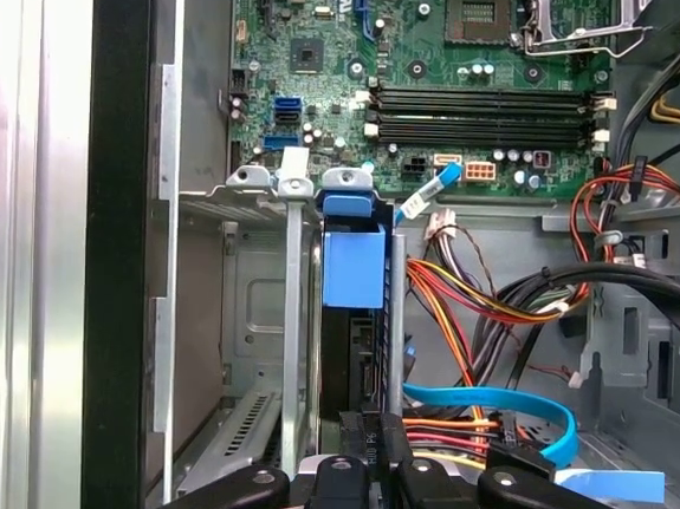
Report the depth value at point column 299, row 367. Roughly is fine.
Roughly 17 cm.
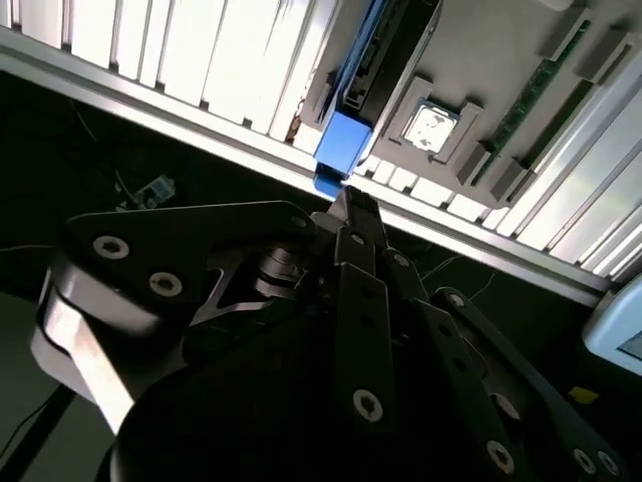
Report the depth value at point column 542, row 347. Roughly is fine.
Roughly 162 cm.
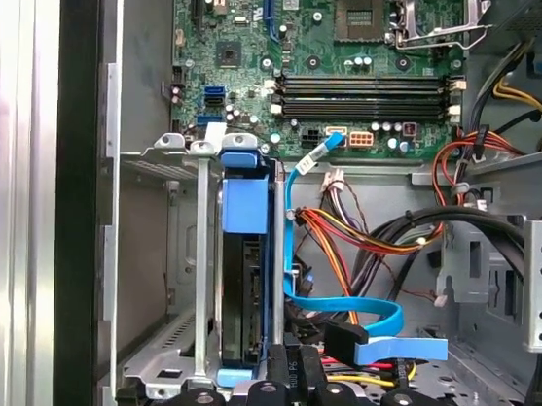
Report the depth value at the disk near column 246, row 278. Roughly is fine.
Roughly 19 cm.
